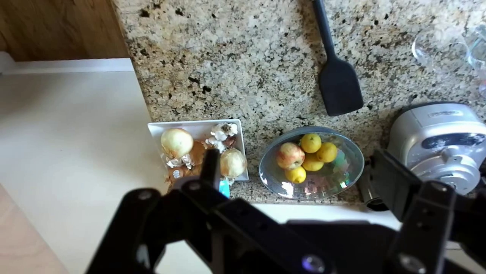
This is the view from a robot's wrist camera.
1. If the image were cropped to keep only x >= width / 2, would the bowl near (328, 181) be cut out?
No.
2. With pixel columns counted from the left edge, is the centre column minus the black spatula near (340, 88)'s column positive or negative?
Negative.
